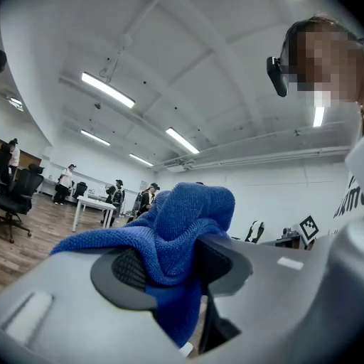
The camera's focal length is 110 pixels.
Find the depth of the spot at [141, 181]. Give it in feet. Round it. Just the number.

20

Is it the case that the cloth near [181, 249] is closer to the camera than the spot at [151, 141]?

Yes

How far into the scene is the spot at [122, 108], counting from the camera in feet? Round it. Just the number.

8

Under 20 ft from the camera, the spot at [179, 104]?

Yes

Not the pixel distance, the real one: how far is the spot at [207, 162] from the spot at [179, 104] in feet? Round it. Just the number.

7

